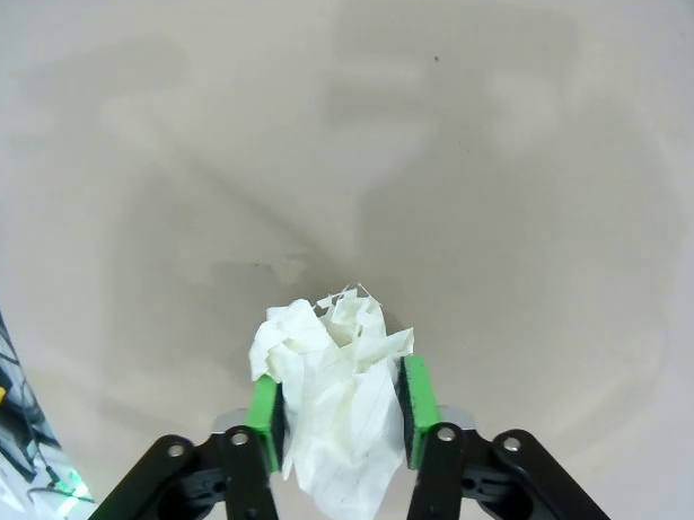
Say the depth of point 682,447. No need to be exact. 15 cm from the camera.
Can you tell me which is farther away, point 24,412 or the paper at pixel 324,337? Point 24,412 sits farther back.
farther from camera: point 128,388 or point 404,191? Point 128,388, by depth.
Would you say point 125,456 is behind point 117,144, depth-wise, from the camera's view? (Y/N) Y
